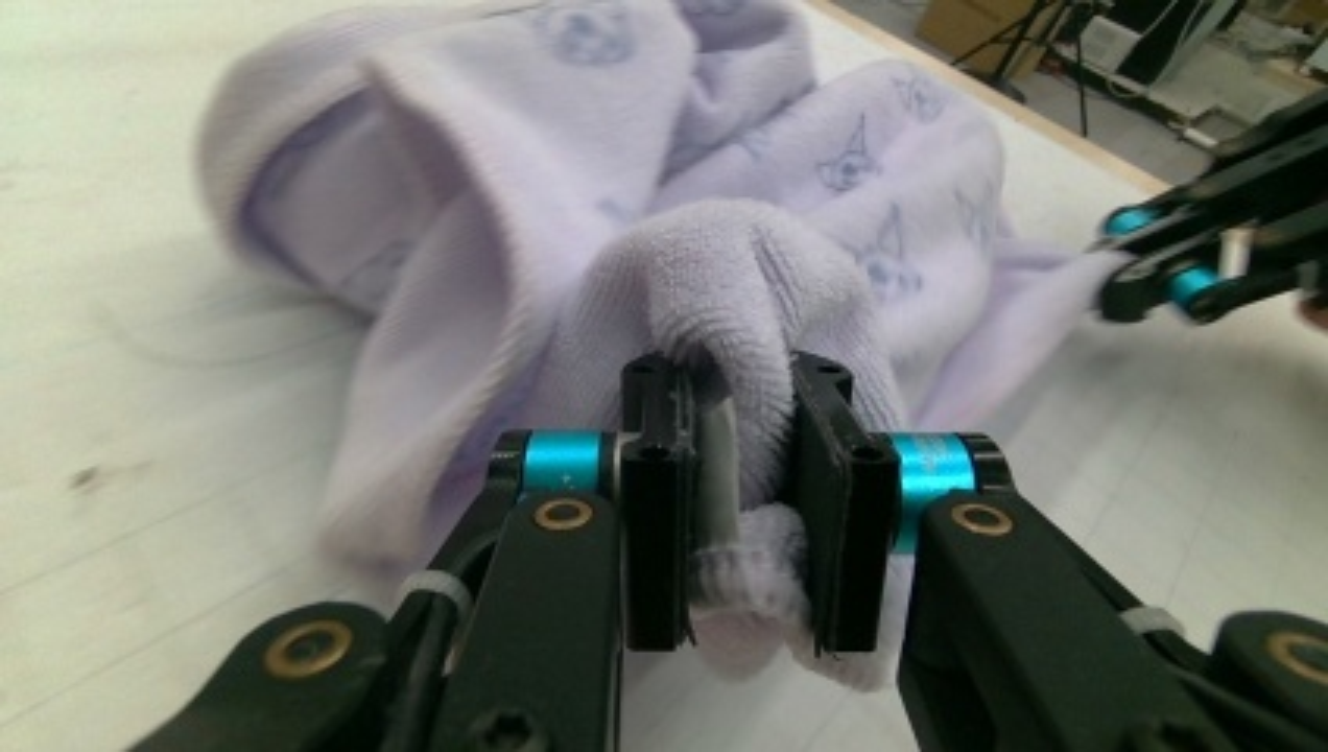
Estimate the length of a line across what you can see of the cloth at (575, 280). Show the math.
Physical size ≈ 21.3 cm
Opposite edges: (202, 165), (992, 409)
Apparent size = √((992 - 202)² + (409 - 165)²) = 827 px
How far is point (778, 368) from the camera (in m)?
0.090
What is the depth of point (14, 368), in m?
0.153
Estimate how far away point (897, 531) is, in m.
0.077
